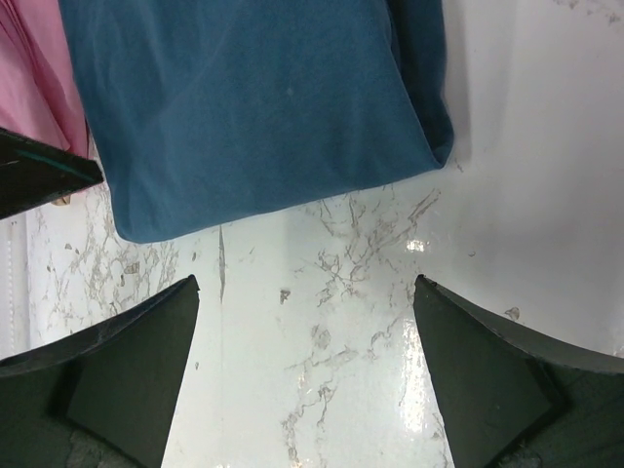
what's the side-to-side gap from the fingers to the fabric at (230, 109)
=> Best guess: 0.035 meters left.
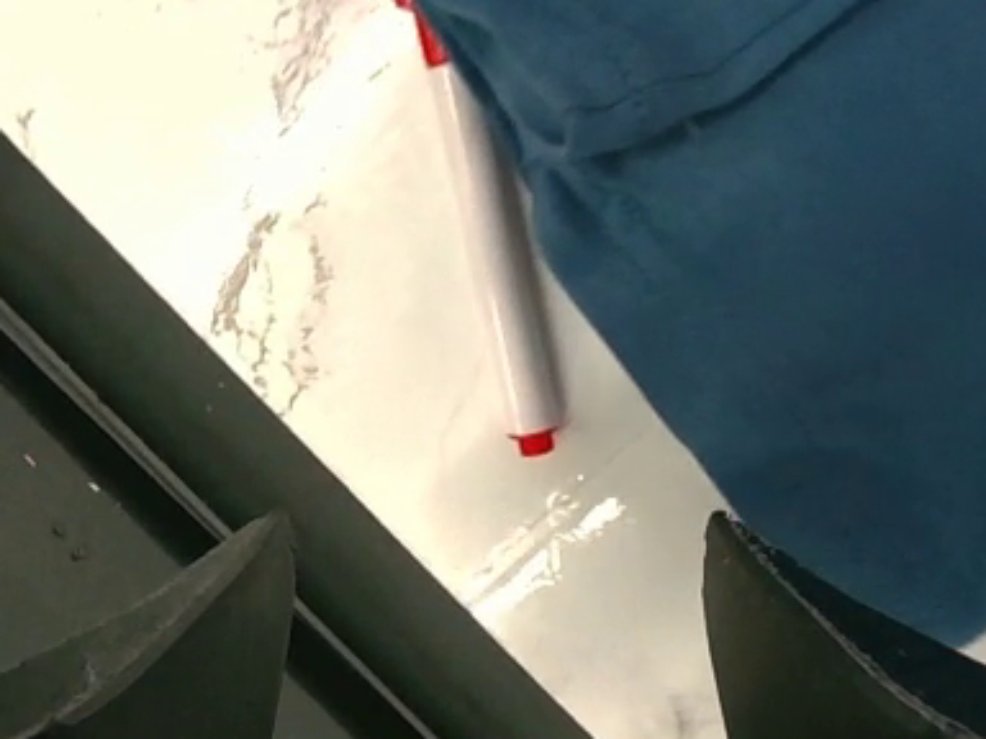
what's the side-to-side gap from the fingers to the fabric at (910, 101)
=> Best guess: 0.063 meters right.
